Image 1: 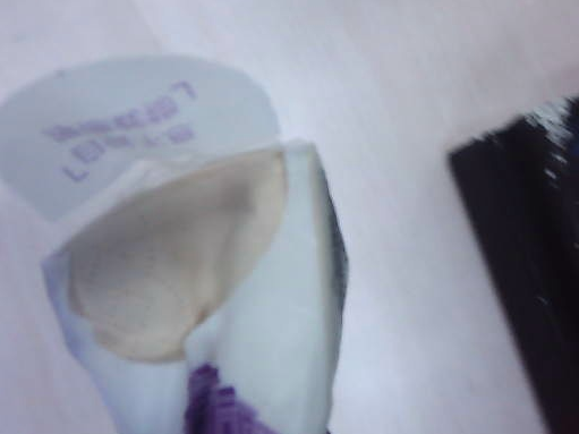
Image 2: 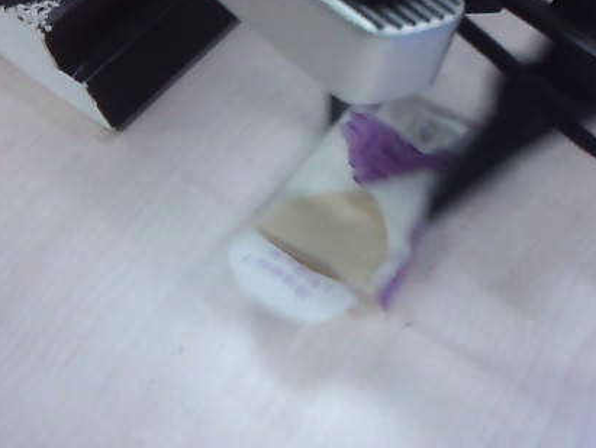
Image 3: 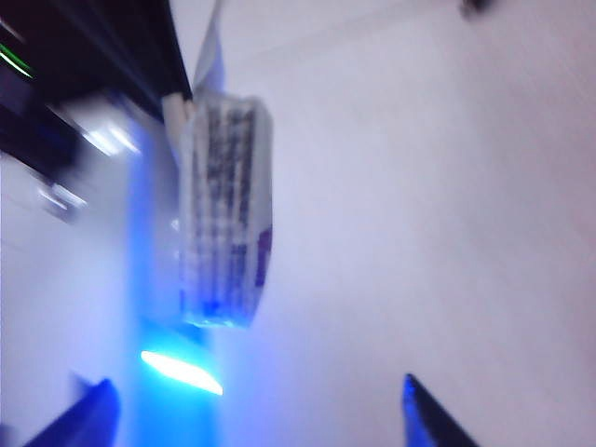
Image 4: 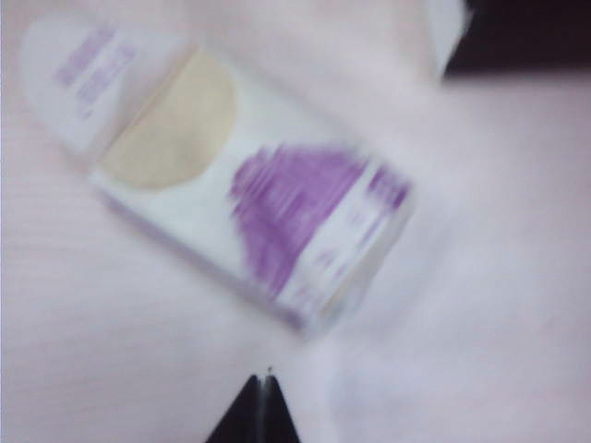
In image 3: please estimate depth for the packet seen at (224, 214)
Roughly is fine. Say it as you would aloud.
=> Thirteen centimetres
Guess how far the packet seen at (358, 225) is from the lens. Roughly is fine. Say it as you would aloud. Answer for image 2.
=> Twenty-three centimetres
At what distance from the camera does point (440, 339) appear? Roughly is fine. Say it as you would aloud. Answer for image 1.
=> Twenty-three centimetres
